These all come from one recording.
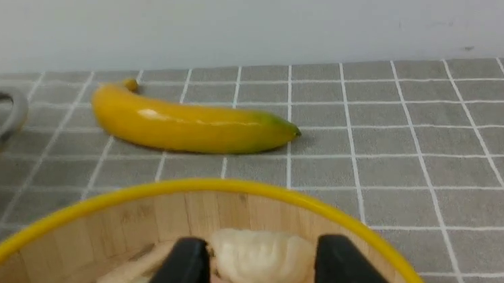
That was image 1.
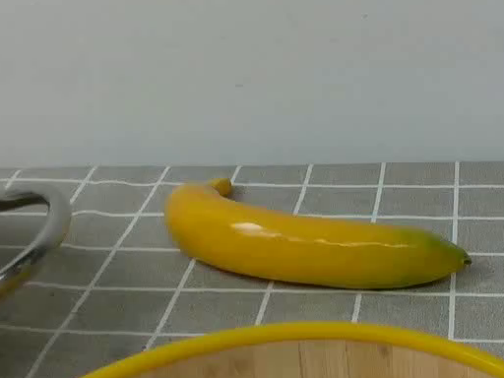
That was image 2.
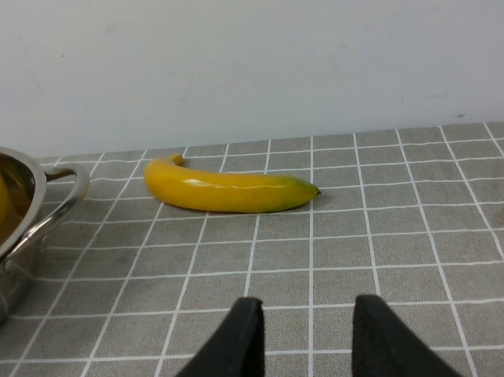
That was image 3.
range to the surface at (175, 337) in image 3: 32.7 cm.
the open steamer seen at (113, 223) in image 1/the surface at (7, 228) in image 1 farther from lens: The surface at (7, 228) in image 1.
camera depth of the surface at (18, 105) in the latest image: 57.5 cm.
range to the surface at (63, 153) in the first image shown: 45.2 cm.
